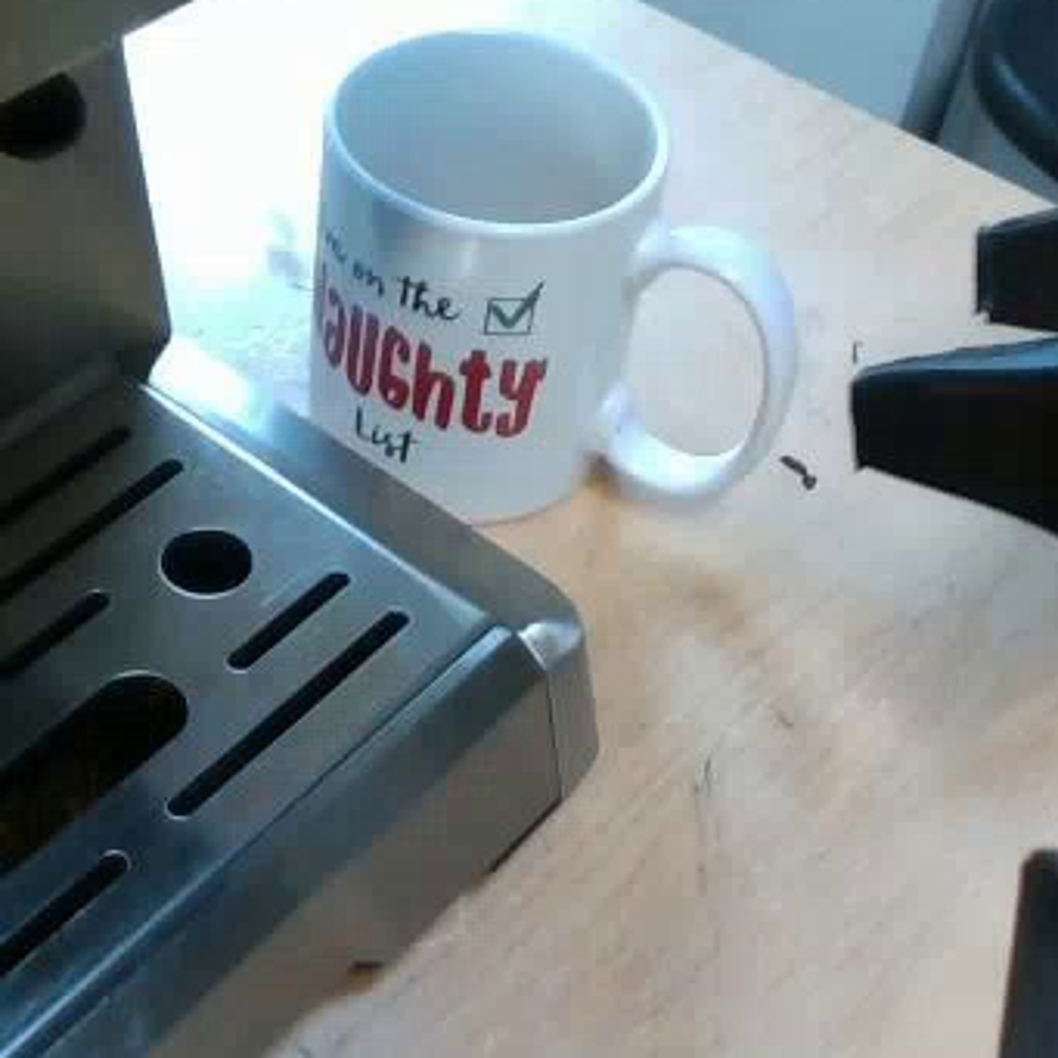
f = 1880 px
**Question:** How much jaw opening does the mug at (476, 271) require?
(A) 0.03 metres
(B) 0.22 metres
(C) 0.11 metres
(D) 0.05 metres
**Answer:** (C) 0.11 metres

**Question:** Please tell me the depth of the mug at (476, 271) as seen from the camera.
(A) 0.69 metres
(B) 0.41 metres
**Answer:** (B) 0.41 metres

